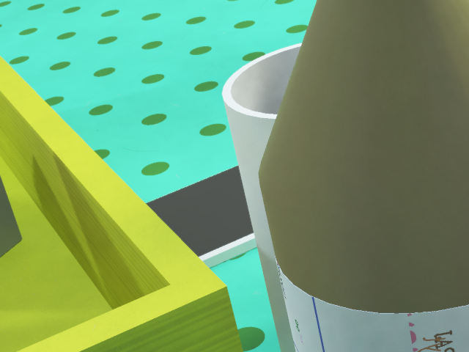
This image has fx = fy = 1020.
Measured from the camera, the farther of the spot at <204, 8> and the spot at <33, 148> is the spot at <204, 8>.
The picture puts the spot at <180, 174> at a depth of 56.7 cm.
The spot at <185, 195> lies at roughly 52.5 cm from the camera.
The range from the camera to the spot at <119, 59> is 76.0 cm.
